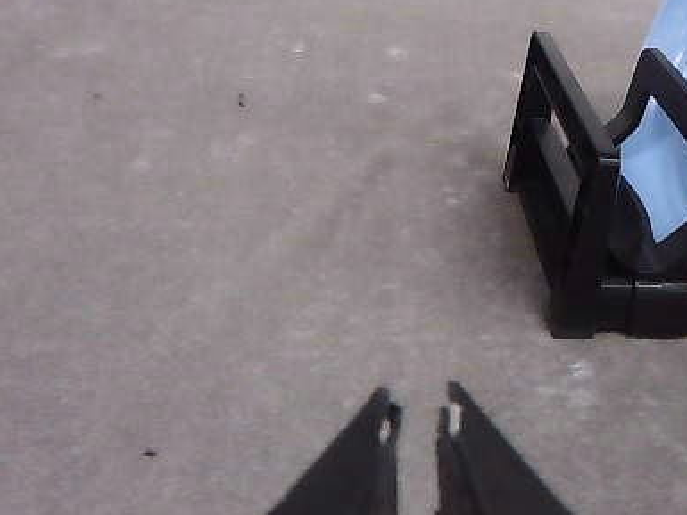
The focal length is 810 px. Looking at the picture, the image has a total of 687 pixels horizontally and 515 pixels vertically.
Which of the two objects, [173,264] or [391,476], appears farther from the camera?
[173,264]

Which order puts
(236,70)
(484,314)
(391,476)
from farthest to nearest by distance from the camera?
(236,70) > (484,314) > (391,476)

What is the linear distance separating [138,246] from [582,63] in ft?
1.13

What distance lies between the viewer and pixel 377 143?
1.426 ft

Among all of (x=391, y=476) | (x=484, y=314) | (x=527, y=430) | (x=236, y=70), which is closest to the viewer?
(x=391, y=476)

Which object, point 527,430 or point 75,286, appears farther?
point 75,286

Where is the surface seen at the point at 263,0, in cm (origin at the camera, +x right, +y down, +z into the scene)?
(-6.0, -19.1, 60.3)

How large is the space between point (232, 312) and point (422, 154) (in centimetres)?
15.8

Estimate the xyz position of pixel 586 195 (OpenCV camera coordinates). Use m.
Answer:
(0.086, -0.022, 0.279)

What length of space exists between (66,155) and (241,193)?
0.09 m

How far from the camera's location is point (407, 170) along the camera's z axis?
1.353 ft

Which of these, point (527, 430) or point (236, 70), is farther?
point (236, 70)

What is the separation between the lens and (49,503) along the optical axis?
0.808 ft

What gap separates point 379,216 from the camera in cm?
37.6

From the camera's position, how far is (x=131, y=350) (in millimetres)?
298

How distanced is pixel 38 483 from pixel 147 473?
0.099 feet

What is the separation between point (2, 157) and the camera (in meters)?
0.40

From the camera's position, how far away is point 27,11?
1.830ft

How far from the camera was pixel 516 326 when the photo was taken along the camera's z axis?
317 mm

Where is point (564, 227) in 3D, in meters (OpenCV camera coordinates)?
(0.088, -0.012, 0.318)

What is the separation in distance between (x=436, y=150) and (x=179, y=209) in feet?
0.46

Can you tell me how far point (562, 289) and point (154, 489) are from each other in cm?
15.9

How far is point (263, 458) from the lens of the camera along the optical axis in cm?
26.1
